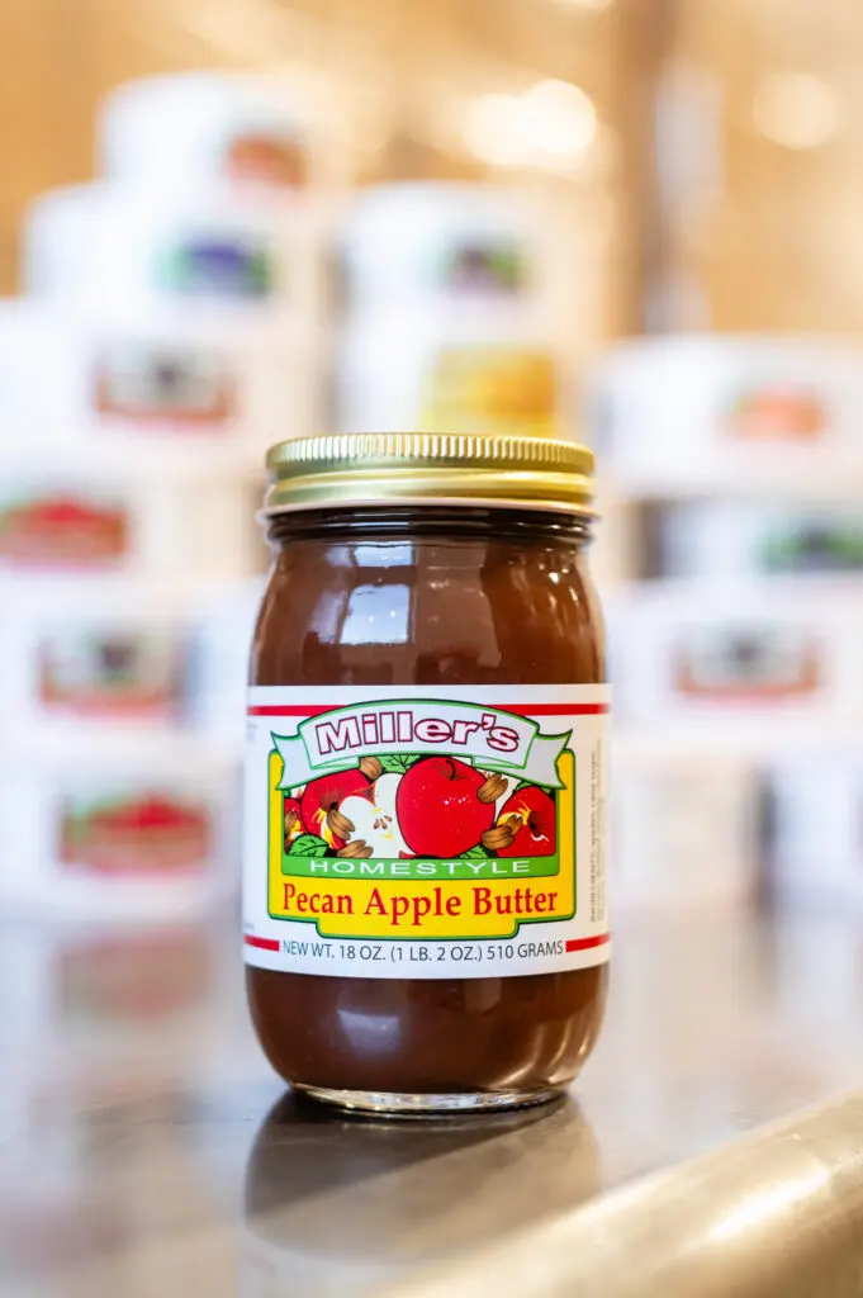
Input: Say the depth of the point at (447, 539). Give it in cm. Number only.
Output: 50.5
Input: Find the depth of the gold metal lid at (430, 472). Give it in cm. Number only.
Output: 50.2
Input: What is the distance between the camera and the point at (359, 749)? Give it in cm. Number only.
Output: 49.7
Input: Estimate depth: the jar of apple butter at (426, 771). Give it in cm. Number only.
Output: 49.3
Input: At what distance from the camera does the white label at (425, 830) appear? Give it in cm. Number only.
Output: 49.4
